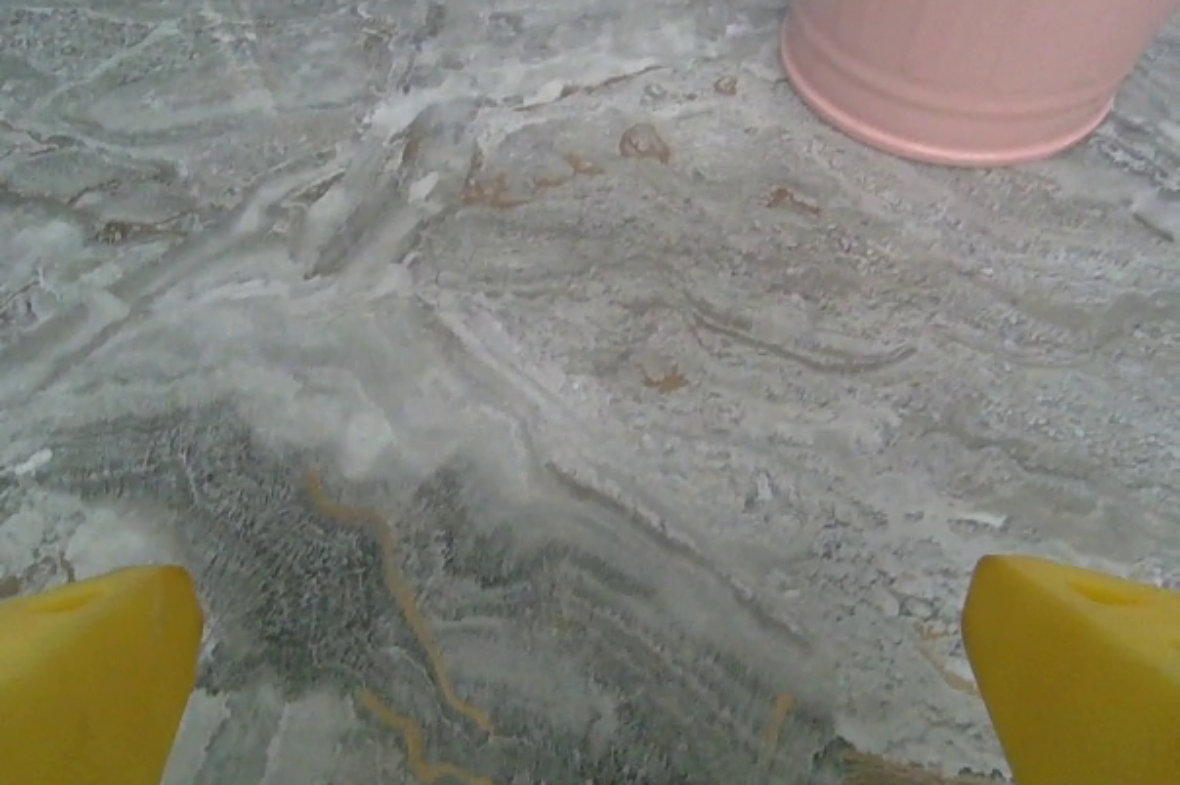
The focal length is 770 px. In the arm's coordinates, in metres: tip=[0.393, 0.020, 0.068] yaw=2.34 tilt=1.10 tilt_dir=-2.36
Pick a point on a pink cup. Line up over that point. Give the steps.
Pink cup: pixel (985, 4)
Spot straight below the gripper: (586, 694)
Error right in the picture ≈ 0.090 m
Error up in the picture ≈ 0.125 m
Picture right, in the arm's axes = (cos(yaw), sin(yaw)) = (cos(2.34), sin(2.34)) = (-0.696, 0.718)
Picture up, in the arm's axes = (-sin(yaw), cos(yaw)) = (-0.718, -0.696)
Move = error right × picture right + error up × picture up = 0.090 × (-0.696, 0.718) + 0.125 × (-0.718, -0.696) = (-0.152, -0.022) m
Target = tip + move = (0.393, 0.020) + (-0.152, -0.022) = (0.241, -0.002) m
Distance to move = √((-0.152)² + (-0.022)²) = 0.154 m
Lined up before the move (within 0.02 m)? 0.154 ≥ 0.02, so no
